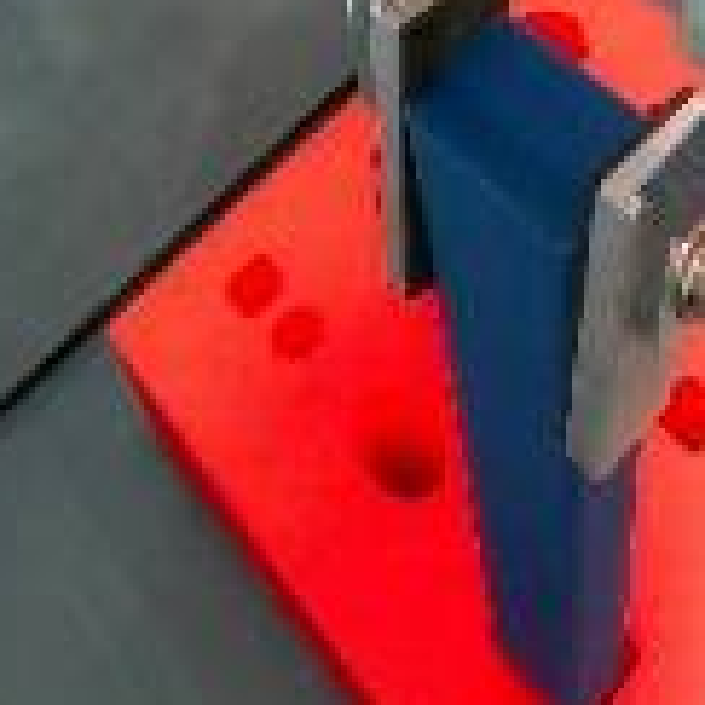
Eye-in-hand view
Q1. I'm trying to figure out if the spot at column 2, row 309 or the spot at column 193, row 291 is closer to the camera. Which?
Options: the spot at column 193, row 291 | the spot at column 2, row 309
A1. the spot at column 193, row 291

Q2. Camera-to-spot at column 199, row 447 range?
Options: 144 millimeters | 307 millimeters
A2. 307 millimeters

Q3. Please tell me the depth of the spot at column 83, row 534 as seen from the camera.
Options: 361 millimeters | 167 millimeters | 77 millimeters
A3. 361 millimeters

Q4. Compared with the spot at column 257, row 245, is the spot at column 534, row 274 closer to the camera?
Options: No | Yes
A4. Yes

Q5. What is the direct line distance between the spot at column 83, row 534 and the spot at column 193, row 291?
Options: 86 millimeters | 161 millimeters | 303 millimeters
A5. 86 millimeters

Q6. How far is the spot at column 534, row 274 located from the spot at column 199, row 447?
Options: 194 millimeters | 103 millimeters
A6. 194 millimeters

